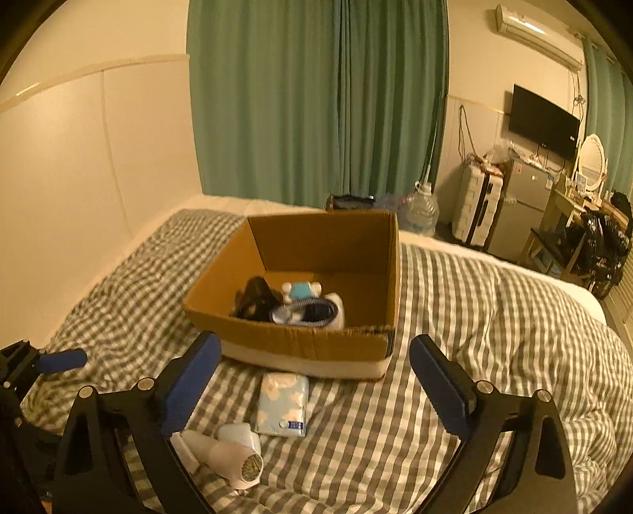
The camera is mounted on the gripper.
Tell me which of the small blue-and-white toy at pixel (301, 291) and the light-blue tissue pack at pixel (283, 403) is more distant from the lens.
That would be the small blue-and-white toy.
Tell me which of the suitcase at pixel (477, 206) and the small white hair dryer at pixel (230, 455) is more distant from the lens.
That would be the suitcase.
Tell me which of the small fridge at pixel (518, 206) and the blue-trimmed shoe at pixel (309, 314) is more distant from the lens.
That would be the small fridge.
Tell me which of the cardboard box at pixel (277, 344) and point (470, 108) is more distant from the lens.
That would be point (470, 108).
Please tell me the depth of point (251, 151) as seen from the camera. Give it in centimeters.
The camera is 117.2 centimeters from point (251, 151).
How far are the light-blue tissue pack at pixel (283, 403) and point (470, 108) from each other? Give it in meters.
Somewhere around 2.352 meters.
